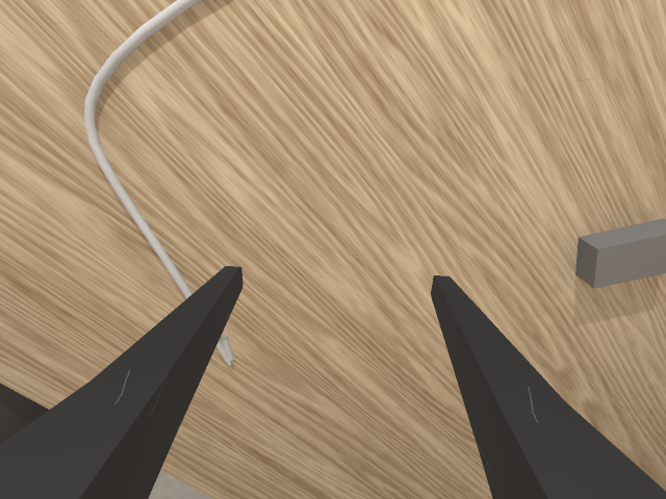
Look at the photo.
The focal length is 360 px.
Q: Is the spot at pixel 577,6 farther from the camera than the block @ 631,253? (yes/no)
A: no
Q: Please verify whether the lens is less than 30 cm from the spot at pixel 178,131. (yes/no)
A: yes
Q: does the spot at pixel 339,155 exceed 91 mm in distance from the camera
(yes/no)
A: yes
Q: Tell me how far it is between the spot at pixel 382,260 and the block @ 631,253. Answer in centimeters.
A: About 16.8 cm apart.
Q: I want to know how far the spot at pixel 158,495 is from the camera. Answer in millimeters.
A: Estimated at 1593 mm.
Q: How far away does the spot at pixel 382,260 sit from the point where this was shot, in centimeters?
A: Maybe 25.7 cm.
